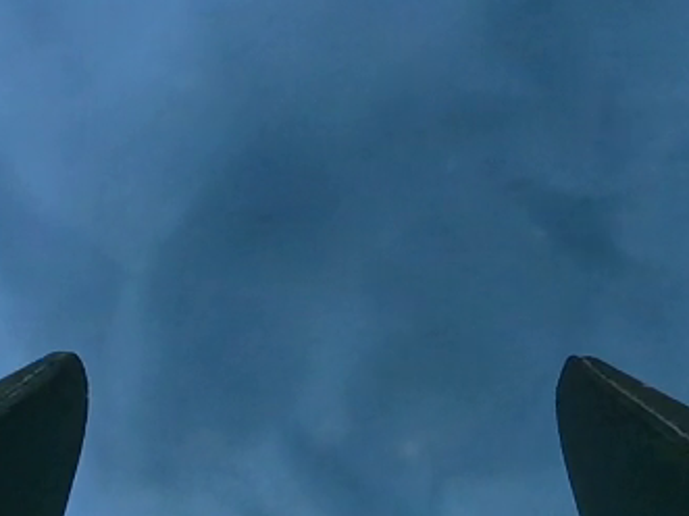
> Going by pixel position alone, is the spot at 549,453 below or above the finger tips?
Below.
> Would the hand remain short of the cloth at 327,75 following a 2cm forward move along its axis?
Yes.
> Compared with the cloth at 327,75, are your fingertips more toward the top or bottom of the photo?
Bottom.
